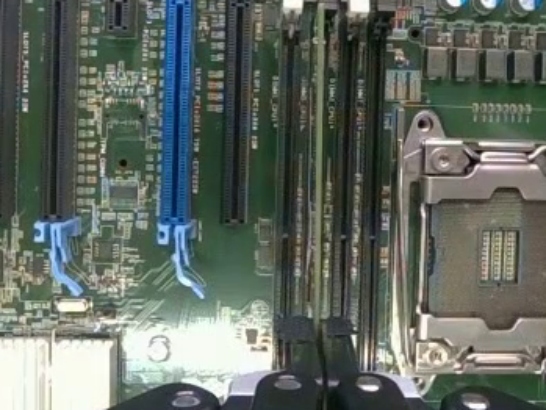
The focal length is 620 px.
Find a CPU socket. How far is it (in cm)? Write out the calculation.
Pixel: (501, 288)
Edges: (500, 371), (508, 141)
Apparent size = √((508 - 500)² + (371 - 141)²) = 230 px
Real size ≈ 8.3 cm
Depth = focal length · real size / apparent size = 620 · 8.3 / 230 = 22.4 cm
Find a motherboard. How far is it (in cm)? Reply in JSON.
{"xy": [205, 97], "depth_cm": 22.0}
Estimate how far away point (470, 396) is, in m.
0.10
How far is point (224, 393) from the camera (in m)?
0.22
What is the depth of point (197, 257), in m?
0.22
